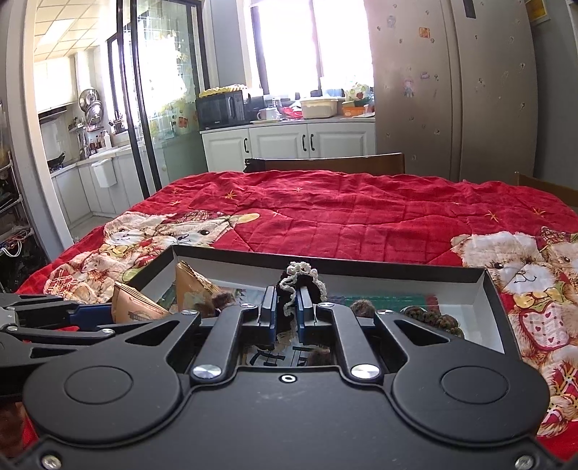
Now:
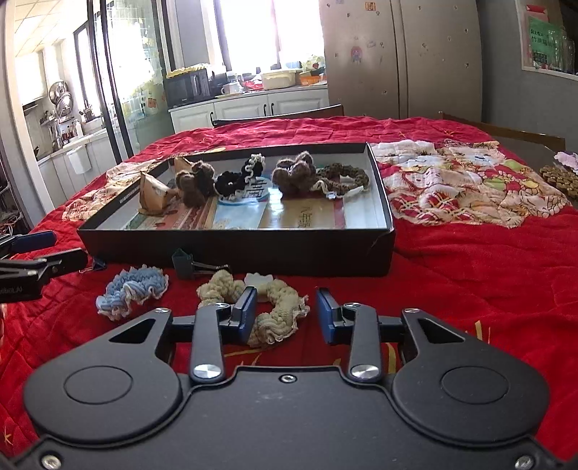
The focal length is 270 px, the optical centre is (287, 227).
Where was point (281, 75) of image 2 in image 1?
[322, 103]
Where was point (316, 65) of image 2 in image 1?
[360, 95]
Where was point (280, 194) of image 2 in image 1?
hidden
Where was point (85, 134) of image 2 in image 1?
[113, 146]
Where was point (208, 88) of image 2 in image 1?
[244, 112]
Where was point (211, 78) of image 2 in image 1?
[246, 101]
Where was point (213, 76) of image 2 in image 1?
[249, 98]
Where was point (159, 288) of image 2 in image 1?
out of view
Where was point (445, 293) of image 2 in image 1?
out of view
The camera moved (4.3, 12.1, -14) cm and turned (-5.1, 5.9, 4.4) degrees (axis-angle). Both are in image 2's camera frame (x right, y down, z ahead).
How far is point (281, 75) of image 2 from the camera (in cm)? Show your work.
In image 1: (322, 103)
Lens distortion: too large to triangulate
Depth by eye ≈ 181.8 cm
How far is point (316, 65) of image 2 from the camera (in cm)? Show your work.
In image 1: (360, 95)
Lens distortion: too large to triangulate
Depth by eye ≈ 174.9 cm
